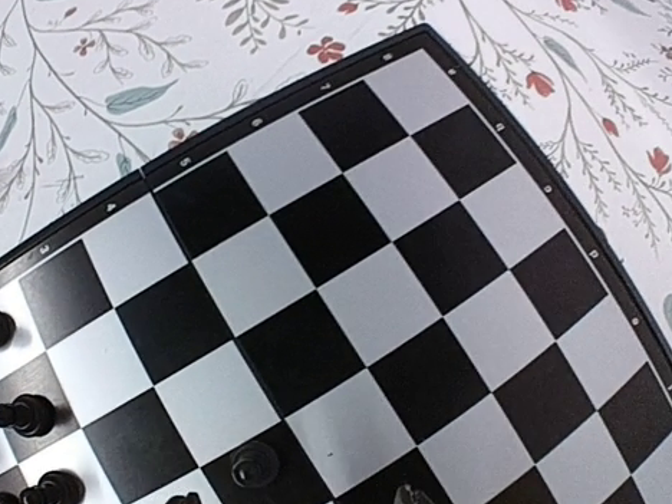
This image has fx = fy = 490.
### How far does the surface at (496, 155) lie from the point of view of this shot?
Somewhere near 18.6 cm.

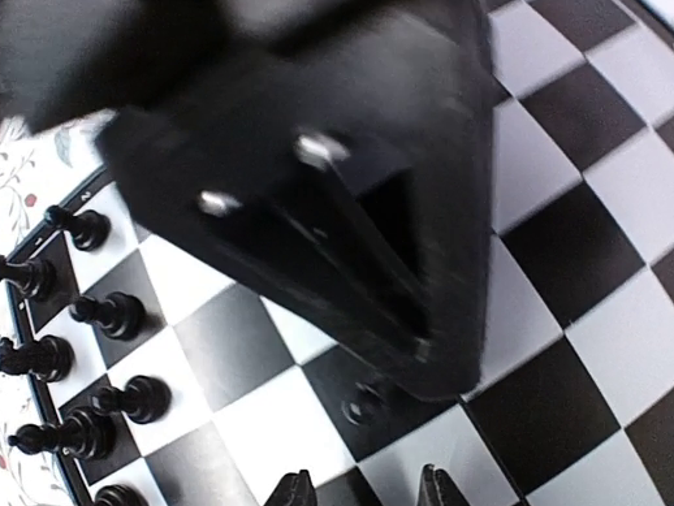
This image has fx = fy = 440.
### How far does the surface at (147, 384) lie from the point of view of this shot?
Somewhere near 12.5 cm.

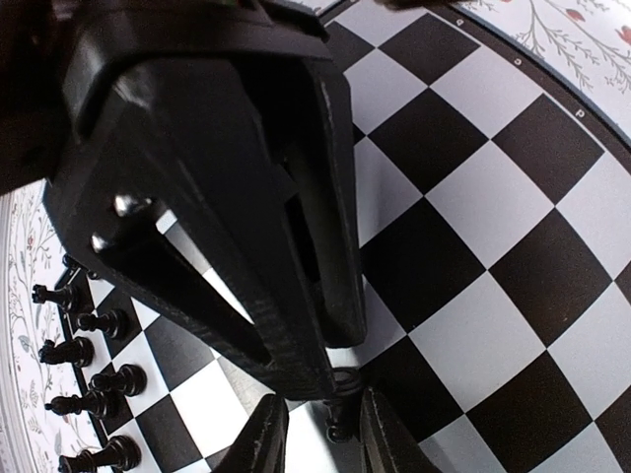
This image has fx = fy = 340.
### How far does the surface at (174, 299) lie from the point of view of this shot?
Somewhere near 7.8 cm.

